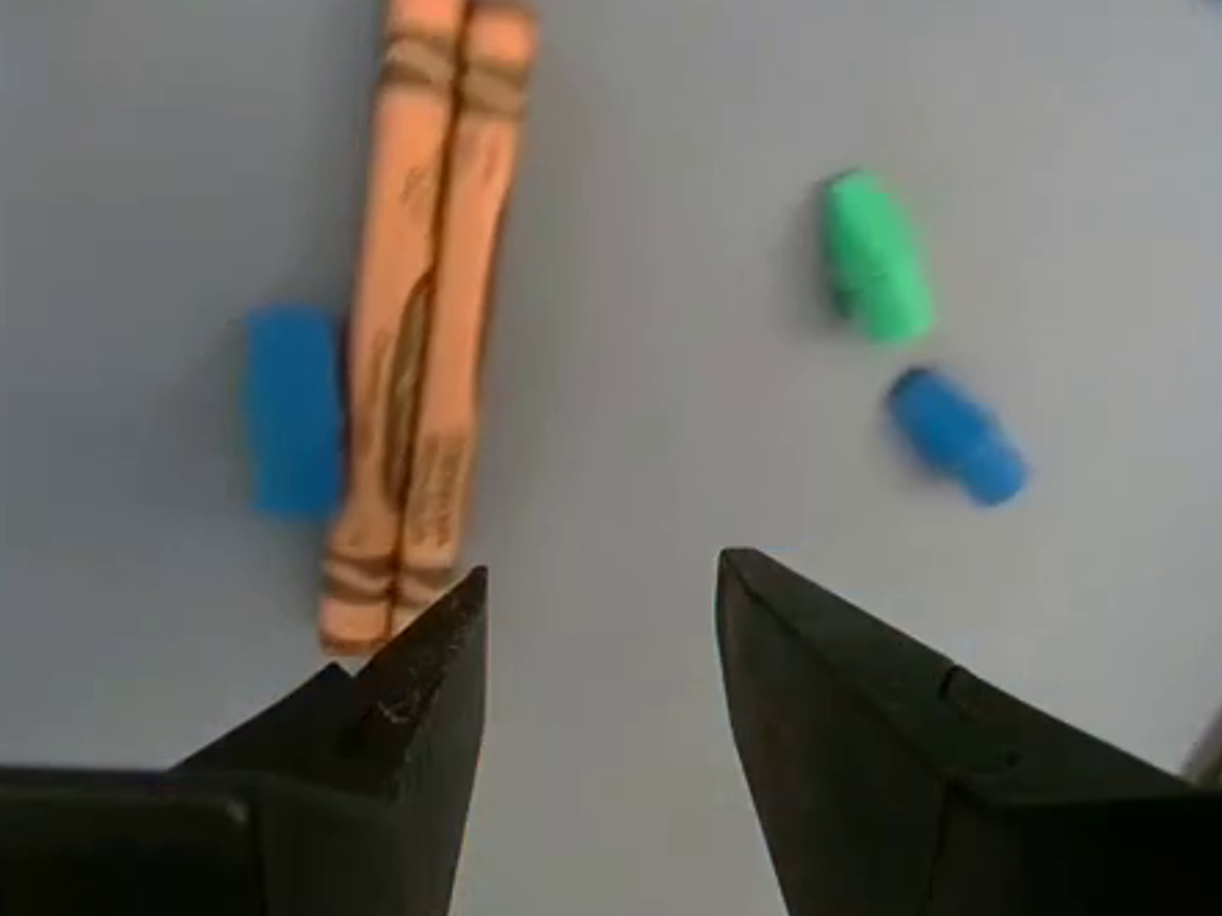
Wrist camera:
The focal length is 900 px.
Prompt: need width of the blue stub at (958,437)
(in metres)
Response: The width of the blue stub at (958,437) is 0.014 m.

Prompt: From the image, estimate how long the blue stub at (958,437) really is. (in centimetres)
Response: The true length of the blue stub at (958,437), not its pixel size, is 2.8 cm.

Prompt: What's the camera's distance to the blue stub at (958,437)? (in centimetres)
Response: The distance between the lens and the blue stub at (958,437) is 14.6 cm.

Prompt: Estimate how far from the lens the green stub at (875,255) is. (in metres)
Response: From the lens, the green stub at (875,255) is about 0.131 m away.

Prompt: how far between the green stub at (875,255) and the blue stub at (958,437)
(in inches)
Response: The distance from the green stub at (875,255) to the blue stub at (958,437) is 1.4 in.

